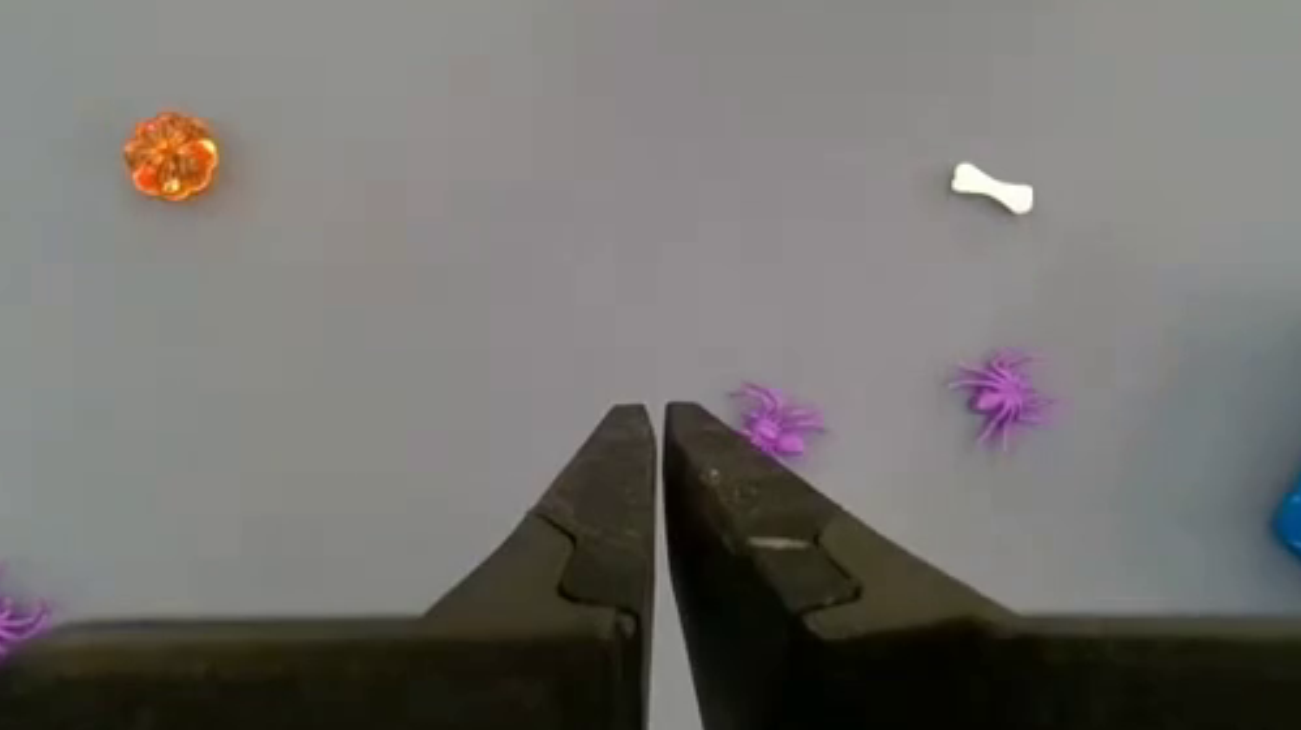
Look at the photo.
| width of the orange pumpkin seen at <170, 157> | 1.0 in |
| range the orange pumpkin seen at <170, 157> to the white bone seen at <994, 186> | 9.5 in |
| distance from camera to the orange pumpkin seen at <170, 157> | 9.0 in |
